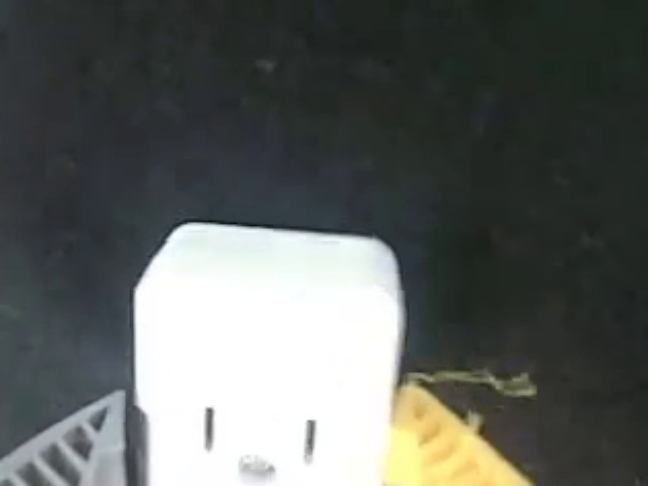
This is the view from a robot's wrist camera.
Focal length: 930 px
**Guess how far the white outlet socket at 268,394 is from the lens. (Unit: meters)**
About 0.110 m

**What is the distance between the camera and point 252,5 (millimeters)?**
About 114 mm

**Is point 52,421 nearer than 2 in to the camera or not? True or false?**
False

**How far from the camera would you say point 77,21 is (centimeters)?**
About 11.3 cm

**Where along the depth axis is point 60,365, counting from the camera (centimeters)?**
About 12.8 cm

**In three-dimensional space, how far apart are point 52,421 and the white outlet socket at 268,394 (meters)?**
About 0.039 m

